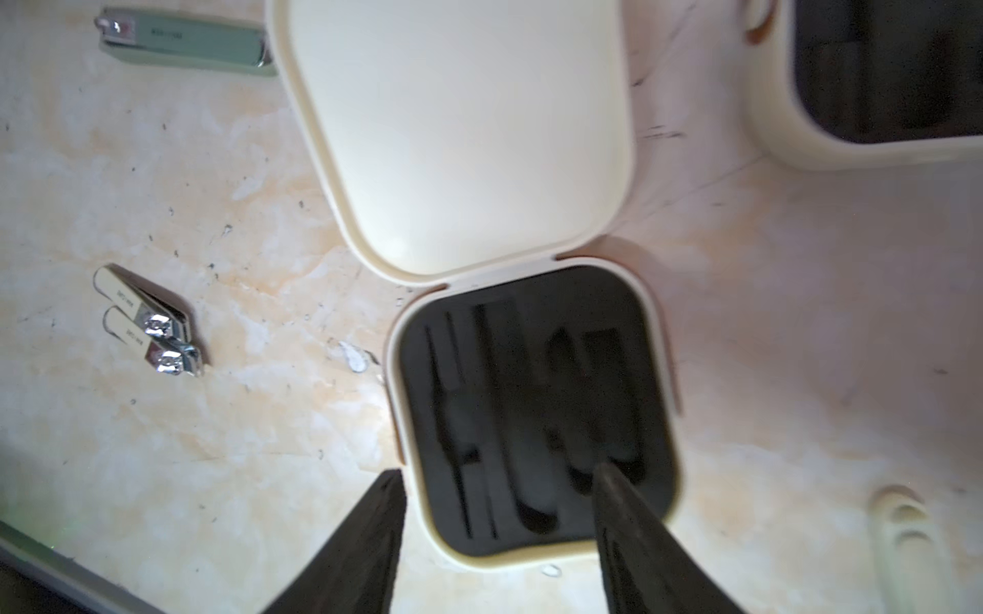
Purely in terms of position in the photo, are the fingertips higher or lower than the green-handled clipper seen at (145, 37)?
lower

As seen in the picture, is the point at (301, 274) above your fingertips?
yes

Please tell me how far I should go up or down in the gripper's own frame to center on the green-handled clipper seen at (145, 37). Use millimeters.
119 up

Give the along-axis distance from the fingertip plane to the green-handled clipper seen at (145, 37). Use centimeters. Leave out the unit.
12.6

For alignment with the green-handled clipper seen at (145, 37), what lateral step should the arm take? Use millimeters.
159 to the left

